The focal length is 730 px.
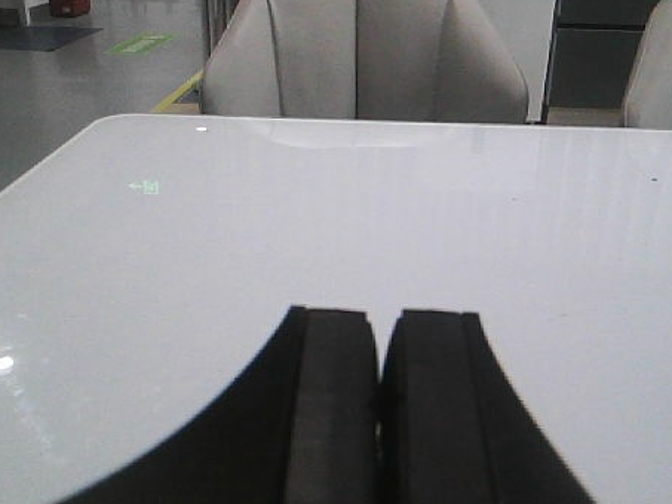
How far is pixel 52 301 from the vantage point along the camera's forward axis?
50.8 centimetres

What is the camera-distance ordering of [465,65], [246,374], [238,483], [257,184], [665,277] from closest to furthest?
[238,483] → [246,374] → [665,277] → [257,184] → [465,65]

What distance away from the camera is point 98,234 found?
0.601 metres

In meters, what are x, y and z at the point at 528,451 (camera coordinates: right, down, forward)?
(0.021, 0.022, 0.082)

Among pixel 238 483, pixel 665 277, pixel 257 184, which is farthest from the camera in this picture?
pixel 257 184

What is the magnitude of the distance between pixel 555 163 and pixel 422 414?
0.709 metres

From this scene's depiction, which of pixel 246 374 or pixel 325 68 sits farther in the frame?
pixel 325 68

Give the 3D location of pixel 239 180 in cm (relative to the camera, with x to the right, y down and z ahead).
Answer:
(-9.4, -7.0, 71.2)

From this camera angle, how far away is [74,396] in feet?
1.367

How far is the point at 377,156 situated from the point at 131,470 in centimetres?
71.3

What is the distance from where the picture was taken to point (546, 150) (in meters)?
0.790

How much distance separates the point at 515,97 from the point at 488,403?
0.999 m

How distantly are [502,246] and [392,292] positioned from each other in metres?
0.119

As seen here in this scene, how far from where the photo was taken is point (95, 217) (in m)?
0.633

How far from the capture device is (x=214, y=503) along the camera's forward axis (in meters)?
0.071

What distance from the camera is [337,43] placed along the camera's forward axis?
1.119 m

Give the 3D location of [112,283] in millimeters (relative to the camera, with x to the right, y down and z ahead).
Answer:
(-157, 22, 528)

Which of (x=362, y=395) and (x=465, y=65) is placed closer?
(x=362, y=395)

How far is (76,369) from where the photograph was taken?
0.438m

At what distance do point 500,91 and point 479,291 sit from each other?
60.3 cm

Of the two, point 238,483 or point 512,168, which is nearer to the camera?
point 238,483

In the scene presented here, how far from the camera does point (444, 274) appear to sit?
535 millimetres

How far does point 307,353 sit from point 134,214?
1.849 ft
